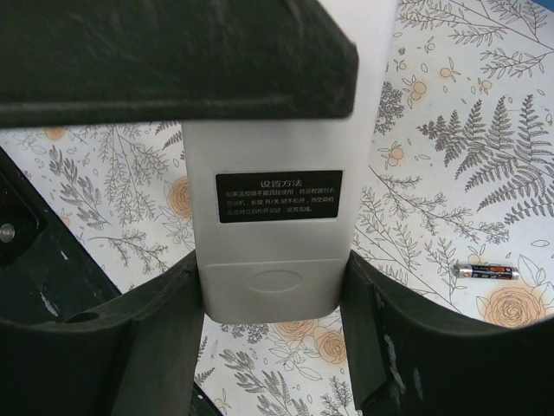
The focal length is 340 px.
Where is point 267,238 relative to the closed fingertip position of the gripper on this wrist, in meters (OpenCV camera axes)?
(-0.002, -0.010, -0.040)

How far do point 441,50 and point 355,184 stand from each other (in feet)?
0.831

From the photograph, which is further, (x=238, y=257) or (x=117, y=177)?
(x=117, y=177)

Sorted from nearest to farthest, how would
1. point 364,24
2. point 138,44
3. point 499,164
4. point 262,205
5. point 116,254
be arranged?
point 138,44 < point 364,24 < point 262,205 < point 499,164 < point 116,254

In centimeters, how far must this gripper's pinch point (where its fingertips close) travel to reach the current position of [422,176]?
18.6

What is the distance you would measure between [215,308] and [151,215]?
22.7 centimetres

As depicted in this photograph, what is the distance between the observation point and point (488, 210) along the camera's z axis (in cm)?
26.9

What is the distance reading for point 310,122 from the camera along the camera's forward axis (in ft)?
0.299

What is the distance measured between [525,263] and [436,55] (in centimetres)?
18.3

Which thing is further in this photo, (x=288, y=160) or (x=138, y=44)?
(x=288, y=160)

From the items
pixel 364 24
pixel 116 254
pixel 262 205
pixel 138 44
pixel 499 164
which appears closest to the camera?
pixel 138 44

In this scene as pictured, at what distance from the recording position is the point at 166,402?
0.287 feet

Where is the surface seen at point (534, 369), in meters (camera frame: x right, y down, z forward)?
(0.030, 0.018, 0.039)

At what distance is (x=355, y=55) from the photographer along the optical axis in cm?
6.1

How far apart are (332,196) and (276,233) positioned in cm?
2.1

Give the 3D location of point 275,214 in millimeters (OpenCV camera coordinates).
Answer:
(-1, 1, 105)

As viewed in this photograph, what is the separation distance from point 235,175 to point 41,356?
0.062 m

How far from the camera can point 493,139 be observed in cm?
27.2

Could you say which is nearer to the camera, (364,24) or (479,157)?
(364,24)

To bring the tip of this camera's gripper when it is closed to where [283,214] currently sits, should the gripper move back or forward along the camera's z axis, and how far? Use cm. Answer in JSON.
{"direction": "back", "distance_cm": 4.4}

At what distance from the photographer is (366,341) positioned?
0.098 m

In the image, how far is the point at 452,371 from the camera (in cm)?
5.3

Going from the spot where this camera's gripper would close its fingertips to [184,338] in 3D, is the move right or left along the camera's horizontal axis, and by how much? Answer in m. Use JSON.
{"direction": "left", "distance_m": 0.027}

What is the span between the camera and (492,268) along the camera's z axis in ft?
0.843

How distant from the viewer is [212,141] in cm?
9.1

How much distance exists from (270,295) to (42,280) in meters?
0.331

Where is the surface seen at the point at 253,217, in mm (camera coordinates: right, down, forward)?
(-7, 2, 104)
